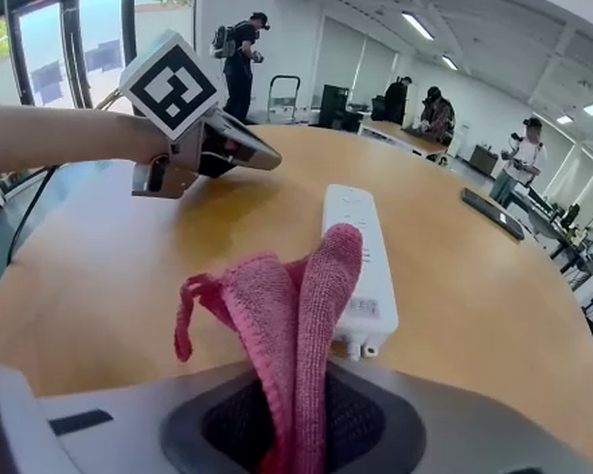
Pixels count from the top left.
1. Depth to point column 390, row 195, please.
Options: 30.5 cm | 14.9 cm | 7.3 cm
30.5 cm
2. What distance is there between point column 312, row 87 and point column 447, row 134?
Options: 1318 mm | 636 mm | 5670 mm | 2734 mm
2734 mm
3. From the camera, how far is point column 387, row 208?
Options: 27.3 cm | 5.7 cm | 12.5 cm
27.3 cm
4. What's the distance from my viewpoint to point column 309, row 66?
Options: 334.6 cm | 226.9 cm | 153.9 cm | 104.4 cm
334.6 cm
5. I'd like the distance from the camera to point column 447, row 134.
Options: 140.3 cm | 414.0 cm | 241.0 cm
241.0 cm
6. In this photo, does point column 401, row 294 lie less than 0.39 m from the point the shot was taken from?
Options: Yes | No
Yes
